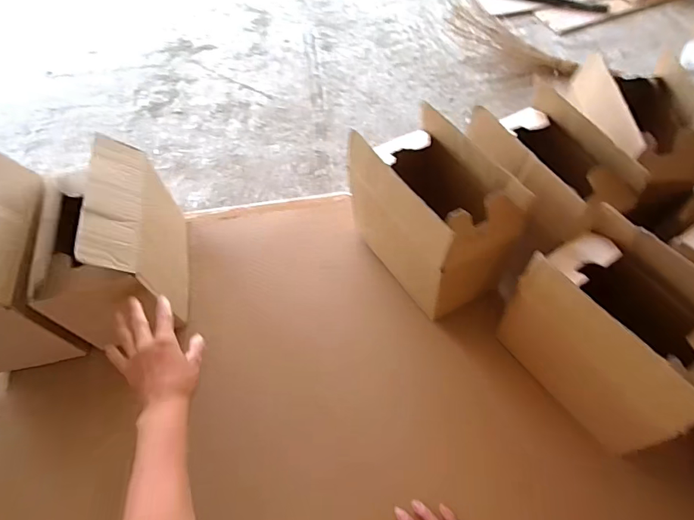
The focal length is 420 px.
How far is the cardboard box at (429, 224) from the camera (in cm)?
63.6
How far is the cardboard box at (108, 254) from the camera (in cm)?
62.9
